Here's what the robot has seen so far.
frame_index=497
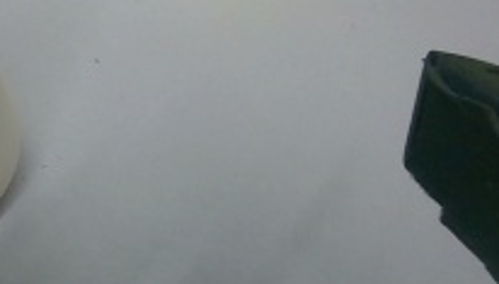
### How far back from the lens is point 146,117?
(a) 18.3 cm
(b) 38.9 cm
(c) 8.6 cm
a

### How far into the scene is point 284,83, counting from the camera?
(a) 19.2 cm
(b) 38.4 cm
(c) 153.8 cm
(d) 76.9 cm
a

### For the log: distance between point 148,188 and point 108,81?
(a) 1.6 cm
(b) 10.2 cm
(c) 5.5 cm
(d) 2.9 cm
c

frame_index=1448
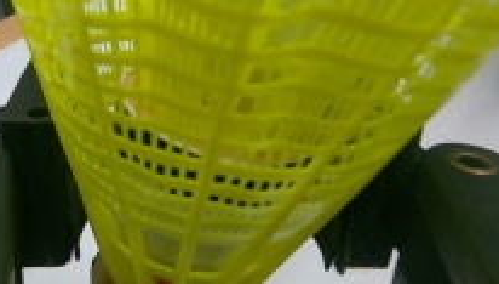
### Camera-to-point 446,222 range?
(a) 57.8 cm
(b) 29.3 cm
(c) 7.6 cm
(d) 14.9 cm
c

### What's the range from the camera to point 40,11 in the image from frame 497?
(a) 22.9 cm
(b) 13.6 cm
a

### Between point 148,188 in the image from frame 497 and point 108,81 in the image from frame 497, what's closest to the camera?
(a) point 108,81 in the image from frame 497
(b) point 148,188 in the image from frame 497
b

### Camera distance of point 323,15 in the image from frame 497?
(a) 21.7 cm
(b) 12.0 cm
a

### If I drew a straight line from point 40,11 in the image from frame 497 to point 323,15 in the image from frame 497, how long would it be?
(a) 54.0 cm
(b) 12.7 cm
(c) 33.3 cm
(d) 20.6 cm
b

